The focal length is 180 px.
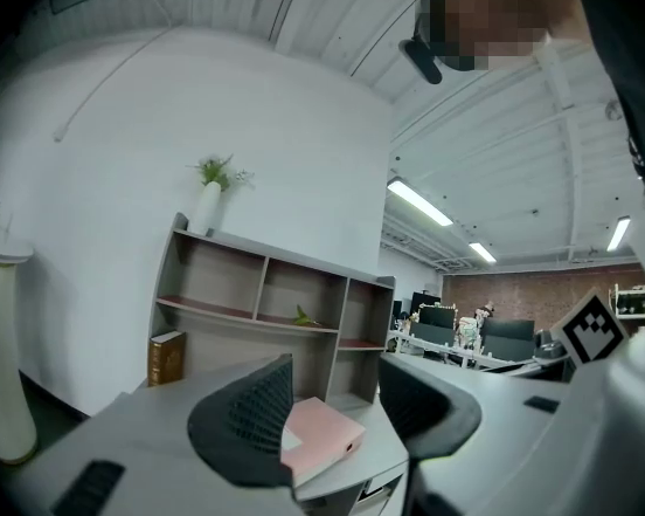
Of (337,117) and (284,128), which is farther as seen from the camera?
(337,117)

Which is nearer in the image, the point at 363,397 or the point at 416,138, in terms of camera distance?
the point at 363,397

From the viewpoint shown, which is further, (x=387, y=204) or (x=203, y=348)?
(x=387, y=204)

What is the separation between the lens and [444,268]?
4451 mm

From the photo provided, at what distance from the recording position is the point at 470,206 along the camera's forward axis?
223.0cm

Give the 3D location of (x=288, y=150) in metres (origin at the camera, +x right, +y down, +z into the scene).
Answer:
(-0.173, -0.526, 0.792)

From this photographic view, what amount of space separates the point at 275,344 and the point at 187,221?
1.819ft

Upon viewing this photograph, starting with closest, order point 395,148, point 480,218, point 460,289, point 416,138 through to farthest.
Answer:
point 416,138 → point 395,148 → point 480,218 → point 460,289

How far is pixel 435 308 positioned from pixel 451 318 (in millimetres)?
321

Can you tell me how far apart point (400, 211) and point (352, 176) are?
236.7 centimetres

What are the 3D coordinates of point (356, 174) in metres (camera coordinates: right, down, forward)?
(0.189, -0.473, 0.940)

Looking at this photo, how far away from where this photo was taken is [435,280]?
4.71 meters

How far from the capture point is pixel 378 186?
996mm

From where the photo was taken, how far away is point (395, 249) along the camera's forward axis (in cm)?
418.5

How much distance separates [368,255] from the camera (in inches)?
35.22

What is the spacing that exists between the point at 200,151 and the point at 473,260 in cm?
567.4

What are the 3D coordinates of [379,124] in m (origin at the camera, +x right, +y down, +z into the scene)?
(0.404, -1.005, 1.110)

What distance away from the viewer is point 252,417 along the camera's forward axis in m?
0.07

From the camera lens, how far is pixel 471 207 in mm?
2247

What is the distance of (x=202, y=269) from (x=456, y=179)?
9.056 ft

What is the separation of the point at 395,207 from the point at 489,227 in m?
1.92

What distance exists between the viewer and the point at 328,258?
802mm

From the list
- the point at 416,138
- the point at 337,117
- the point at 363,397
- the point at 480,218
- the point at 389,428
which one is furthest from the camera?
the point at 480,218
